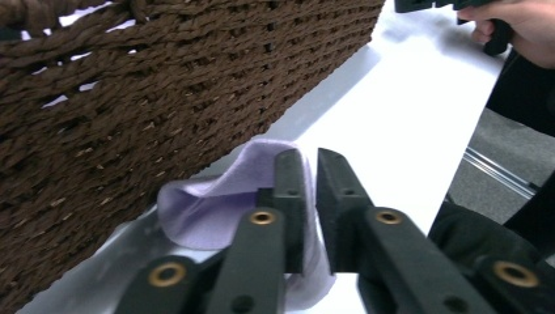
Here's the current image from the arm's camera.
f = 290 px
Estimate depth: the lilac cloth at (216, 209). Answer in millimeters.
The depth is 158 millimeters.
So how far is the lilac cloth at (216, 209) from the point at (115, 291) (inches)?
I'd say 2.4 inches.
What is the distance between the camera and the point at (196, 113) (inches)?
I'd say 5.5 inches.
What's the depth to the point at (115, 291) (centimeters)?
Around 13.5 centimeters.
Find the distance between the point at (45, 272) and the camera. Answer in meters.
It's about 0.120 meters away.
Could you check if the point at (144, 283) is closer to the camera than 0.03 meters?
no
